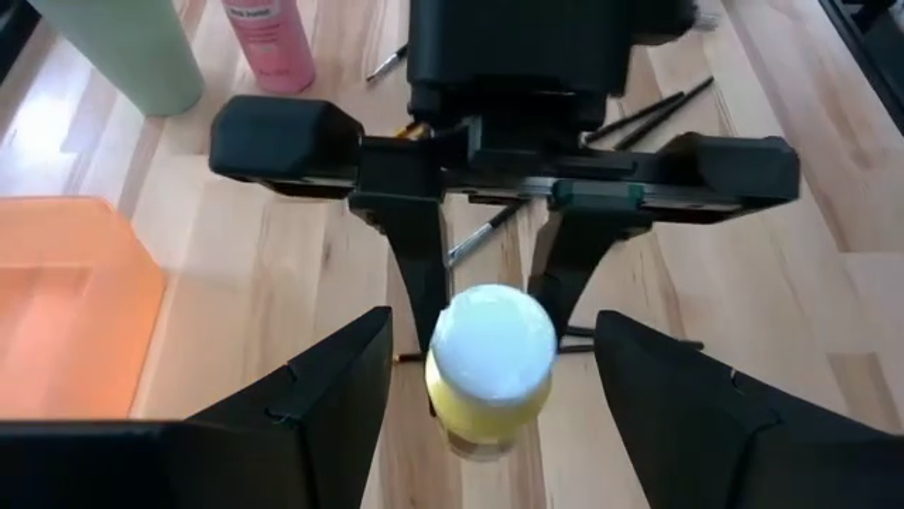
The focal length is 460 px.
Vertical direction in the photo, the tall pink bottle near <277, 62> to the yellow bottle near <490, 355>: down.
In the image, the sideways direction away from the tall pink bottle near <277, 62> for the gripper is right.
Left/right direction to push the yellow bottle near <490, 355> to the tall pink bottle near <277, 62>: left.
the depth move for the yellow bottle near <490, 355> to reach the tall pink bottle near <277, 62>, relative to the camera, is farther
